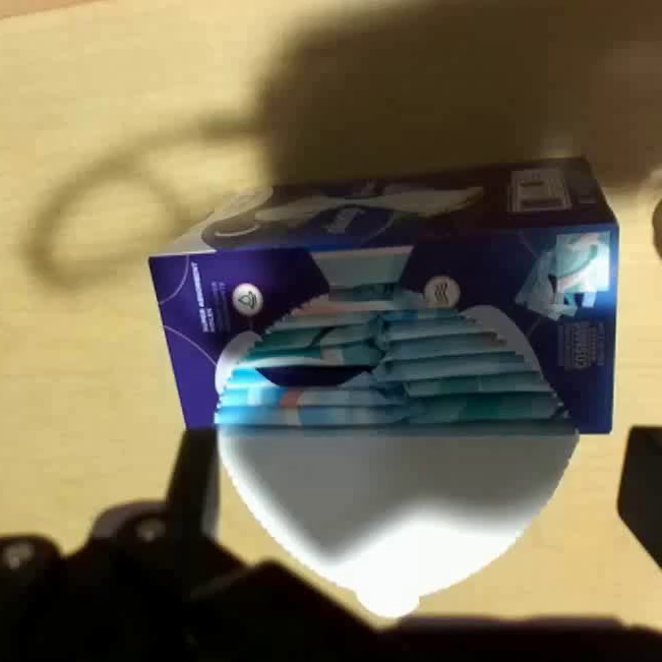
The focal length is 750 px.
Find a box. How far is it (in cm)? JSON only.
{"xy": [381, 303], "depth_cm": 32.7}
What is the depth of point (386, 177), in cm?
43.2
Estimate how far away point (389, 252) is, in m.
0.314
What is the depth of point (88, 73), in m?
0.456
